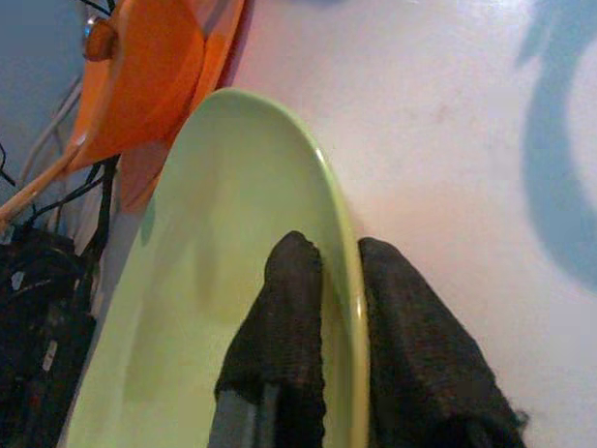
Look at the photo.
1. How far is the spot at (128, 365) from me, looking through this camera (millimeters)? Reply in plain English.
From the viewpoint of this photo, the spot at (128, 365) is 218 mm away.
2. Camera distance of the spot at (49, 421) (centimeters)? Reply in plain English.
Looking through the camera, the spot at (49, 421) is about 33.0 cm away.
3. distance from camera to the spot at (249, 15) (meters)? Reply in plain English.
The depth of the spot at (249, 15) is 0.240 m.
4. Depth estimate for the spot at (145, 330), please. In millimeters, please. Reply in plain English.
The spot at (145, 330) appears at a camera distance of 214 mm.
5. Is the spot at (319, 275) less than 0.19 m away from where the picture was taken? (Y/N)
Y
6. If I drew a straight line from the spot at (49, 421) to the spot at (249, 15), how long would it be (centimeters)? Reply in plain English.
distance from the spot at (49, 421) to the spot at (249, 15) is roughly 35.1 cm
